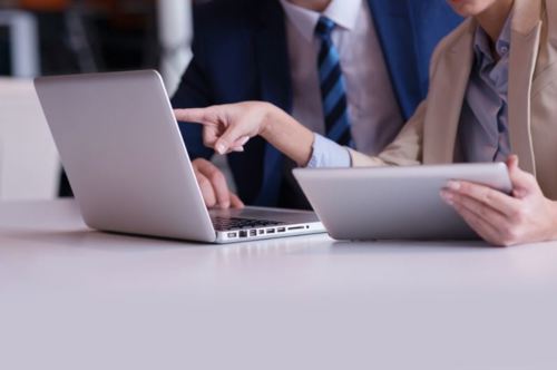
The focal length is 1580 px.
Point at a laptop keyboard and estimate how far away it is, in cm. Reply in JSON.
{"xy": [241, 223], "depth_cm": 200.0}
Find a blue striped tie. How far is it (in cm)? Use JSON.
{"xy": [332, 86], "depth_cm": 262.6}
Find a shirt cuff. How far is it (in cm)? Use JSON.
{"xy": [328, 154], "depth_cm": 231.0}
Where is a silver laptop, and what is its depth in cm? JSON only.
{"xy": [142, 163], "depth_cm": 191.8}
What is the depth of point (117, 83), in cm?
186.6
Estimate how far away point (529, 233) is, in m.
1.787
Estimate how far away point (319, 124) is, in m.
2.693
